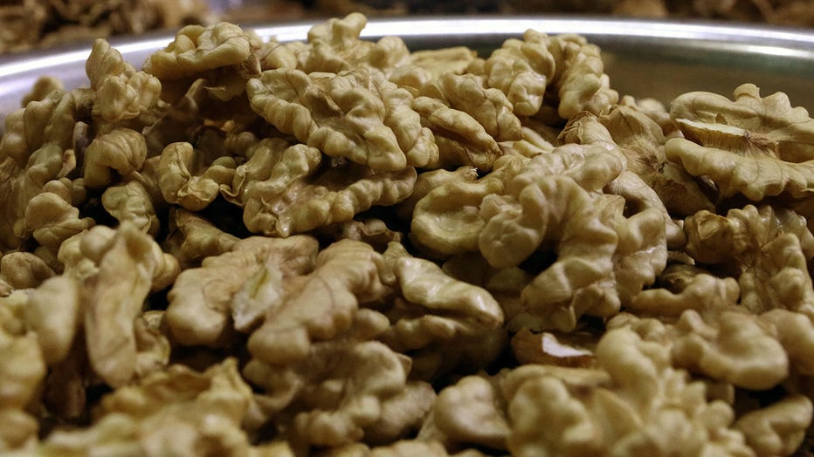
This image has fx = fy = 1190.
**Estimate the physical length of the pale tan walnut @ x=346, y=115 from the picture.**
Somewhere around 2.8 cm.

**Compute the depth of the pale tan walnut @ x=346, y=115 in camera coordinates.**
Its depth is about 16.7 cm.

